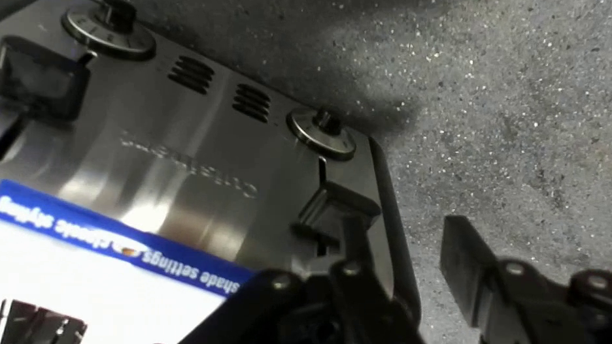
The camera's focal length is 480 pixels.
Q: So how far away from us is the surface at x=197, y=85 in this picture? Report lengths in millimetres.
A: 285mm
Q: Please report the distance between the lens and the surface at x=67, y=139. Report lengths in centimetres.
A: 20.5cm
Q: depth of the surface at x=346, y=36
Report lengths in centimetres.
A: 33.1cm
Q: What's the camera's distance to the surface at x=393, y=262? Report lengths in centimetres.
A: 25.0cm
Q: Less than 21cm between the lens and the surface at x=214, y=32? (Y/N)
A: N
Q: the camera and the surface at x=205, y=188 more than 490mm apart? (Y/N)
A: N
